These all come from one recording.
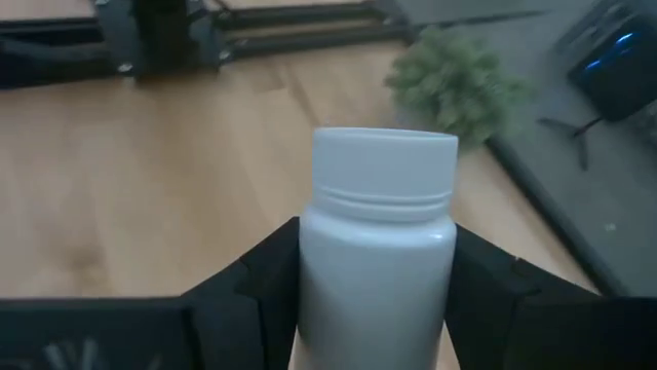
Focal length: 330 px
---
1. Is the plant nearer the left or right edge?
right
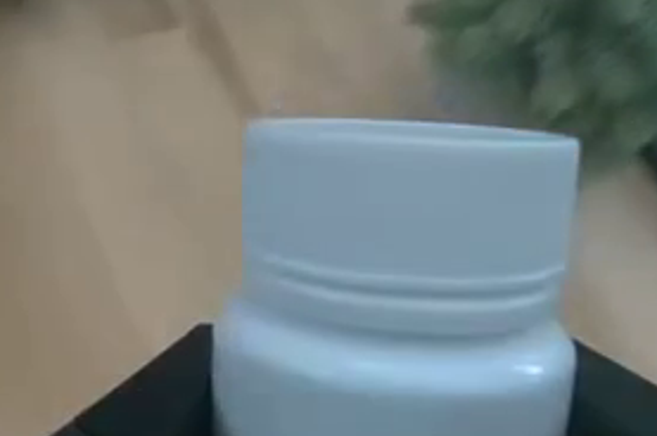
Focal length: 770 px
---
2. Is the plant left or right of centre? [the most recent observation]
right
